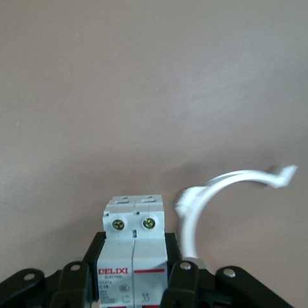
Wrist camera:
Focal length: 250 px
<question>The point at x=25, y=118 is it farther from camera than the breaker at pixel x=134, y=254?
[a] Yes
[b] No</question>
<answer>a</answer>
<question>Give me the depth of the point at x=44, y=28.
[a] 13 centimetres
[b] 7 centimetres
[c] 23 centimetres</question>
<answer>c</answer>
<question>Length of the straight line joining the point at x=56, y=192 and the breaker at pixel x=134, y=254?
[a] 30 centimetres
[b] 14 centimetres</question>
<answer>b</answer>
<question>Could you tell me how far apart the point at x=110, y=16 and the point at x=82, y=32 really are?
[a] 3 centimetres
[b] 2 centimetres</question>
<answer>a</answer>
